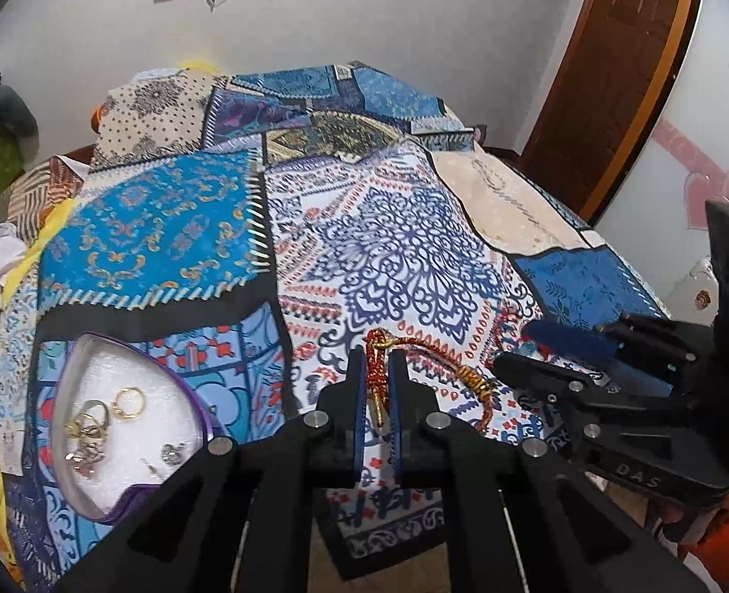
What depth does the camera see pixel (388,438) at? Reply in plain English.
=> 0.124 meters, roughly.
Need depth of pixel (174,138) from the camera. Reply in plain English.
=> The depth is 0.390 meters.
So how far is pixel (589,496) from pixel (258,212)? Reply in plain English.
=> Somewhere around 0.273 meters.
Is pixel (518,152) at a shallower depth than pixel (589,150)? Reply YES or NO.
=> NO
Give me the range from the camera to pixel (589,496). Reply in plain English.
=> Looks like 0.044 meters.
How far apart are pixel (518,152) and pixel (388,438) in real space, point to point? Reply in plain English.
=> Around 2.439 meters.
